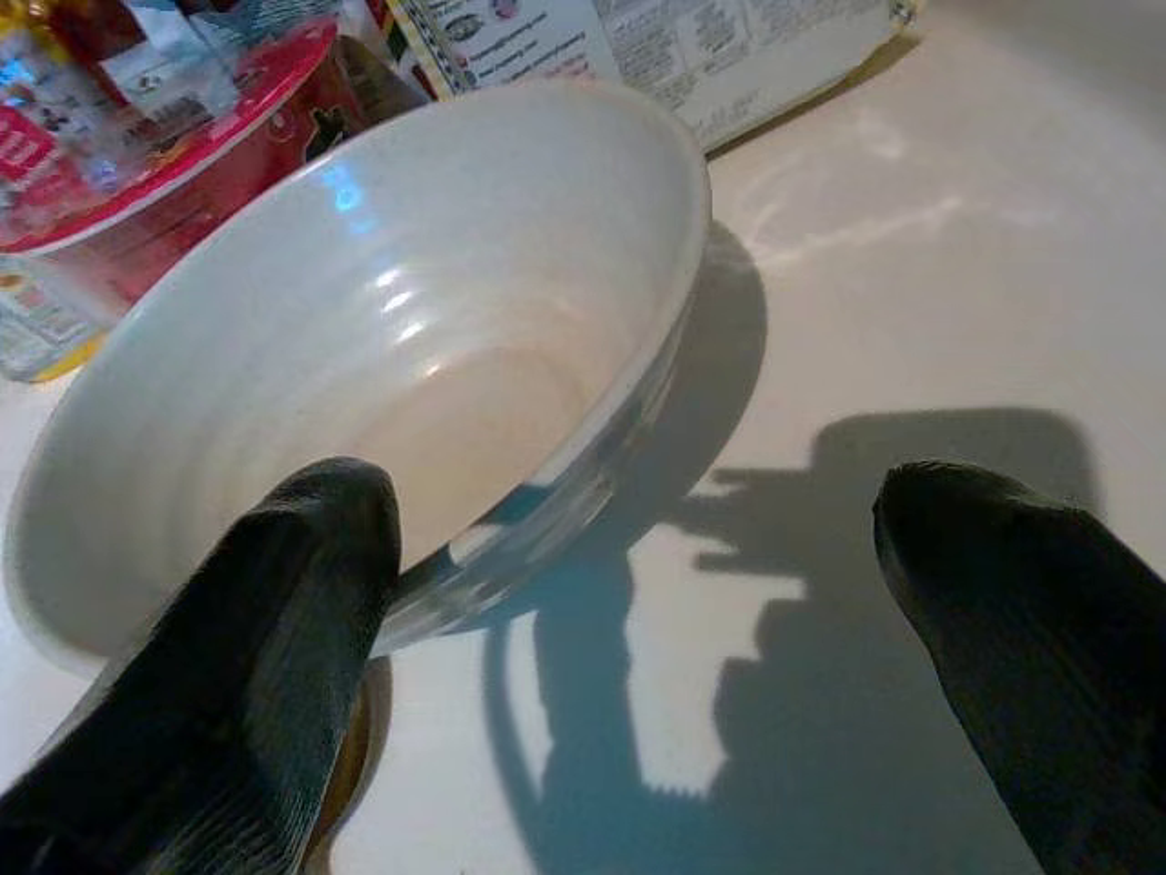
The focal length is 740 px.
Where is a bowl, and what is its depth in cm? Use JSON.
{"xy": [450, 305], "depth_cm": 20.2}
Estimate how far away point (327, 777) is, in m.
0.077
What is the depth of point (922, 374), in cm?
16.0
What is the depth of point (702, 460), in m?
0.167
